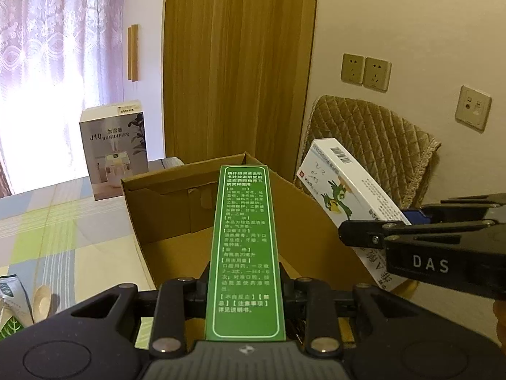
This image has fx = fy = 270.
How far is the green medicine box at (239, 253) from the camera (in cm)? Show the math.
Real size: about 2.9 cm
Edge pixels: (211, 253), (277, 253)
Size in pixels = 277 - 211 = 66 px
Distance from the camera = focal length * real size / size in pixels = 270 * 2.9 / 66 = 11.9 cm
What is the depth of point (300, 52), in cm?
77.5
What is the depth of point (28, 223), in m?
0.432
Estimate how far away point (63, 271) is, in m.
0.353
